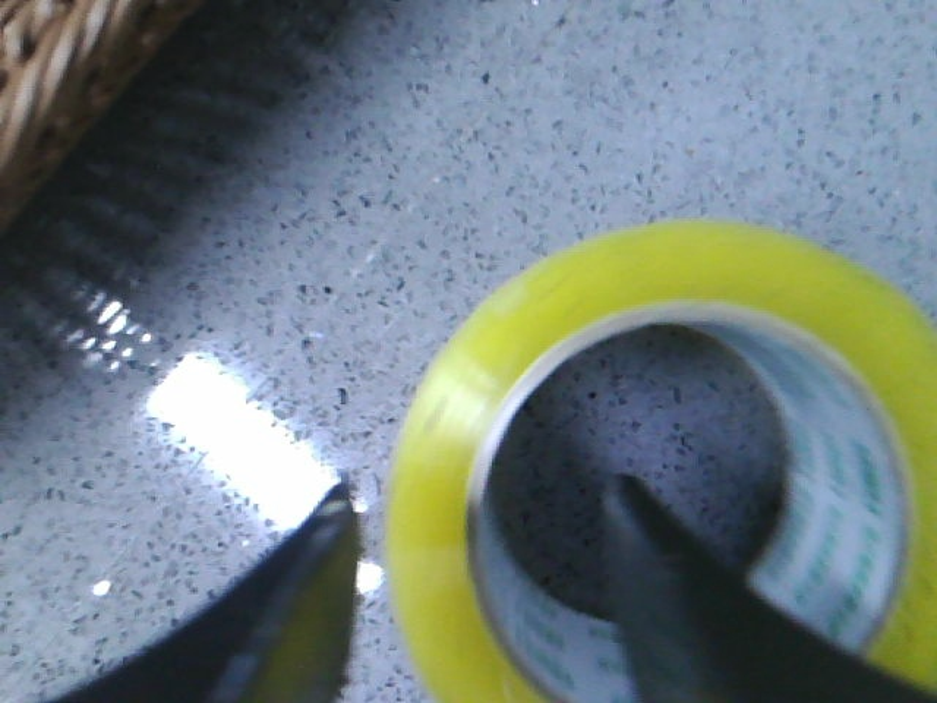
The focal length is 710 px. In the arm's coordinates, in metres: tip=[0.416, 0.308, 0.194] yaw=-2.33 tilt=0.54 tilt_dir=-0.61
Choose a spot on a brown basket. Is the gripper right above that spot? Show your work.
Brown basket: pixel (69, 51)
Where the gripper would land: (486, 521)
Error right in the picture ≈ -0.073 m
Error up in the picture ≈ 0.088 m
Picture right, in the arm's axes = (cos(yaw), sin(yaw)) = (cos(-2.33), sin(-2.33)) = (-0.688, -0.725)
Picture up, in the arm's axes = (-sin(yaw), cos(yaw)) = (0.725, -0.688)
Move = error right × picture right + error up × picture up = -0.073 × (-0.688, -0.725) + 0.088 × (0.725, -0.688) = (0.114, -0.008) m
Goal = tip + move = (0.416, 0.308) + (0.114, -0.008) = (0.530, 0.300) m
Distance to move = √(0.114² + (-0.008)²) = 0.114 m
Lined up (within 0.02 m)? 0.114 ≥ 0.02, so no
